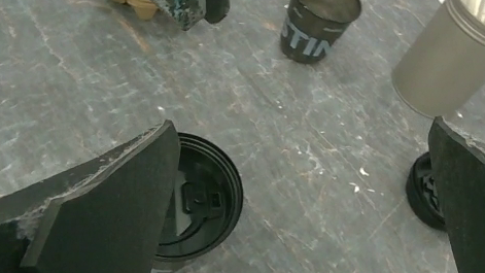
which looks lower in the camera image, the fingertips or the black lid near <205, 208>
In the camera image, the black lid near <205, 208> appears lower than the fingertips.
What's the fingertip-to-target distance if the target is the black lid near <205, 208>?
The fingertips are 188 mm from the black lid near <205, 208>.
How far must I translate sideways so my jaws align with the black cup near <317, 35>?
About 13 mm right.
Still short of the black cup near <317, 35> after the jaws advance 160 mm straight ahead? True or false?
True.
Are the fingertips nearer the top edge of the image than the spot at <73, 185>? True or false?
True.
